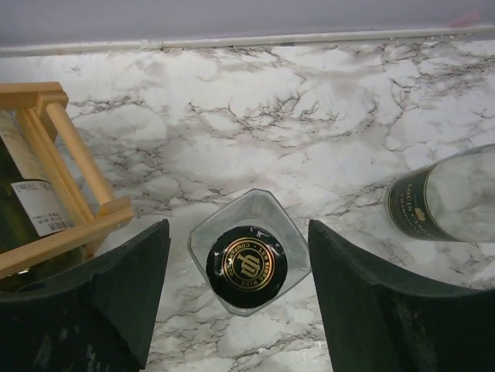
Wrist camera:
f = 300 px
Question: For someone facing the camera, would it be right to tell them the bottle at x=442, y=201 is on their right compared to the black cap at x=246, y=261?
Answer: no

Question: A lid slides in horizontally and hides the black cap at x=246, y=261 only after hiding the bottle at x=442, y=201. From which side of the image does it enter: right or left?
Answer: right

Question: If the image were displayed upside down on a monitor, which of the bottle at x=442, y=201 or the black cap at x=246, y=261 would a viewer see further up the screen?
Answer: the black cap

Question: To make the bottle at x=442, y=201 as far from the camera as the black cap at x=246, y=261, which way would the bottle at x=442, y=201 need to move, toward the camera or away from the camera?
Answer: toward the camera

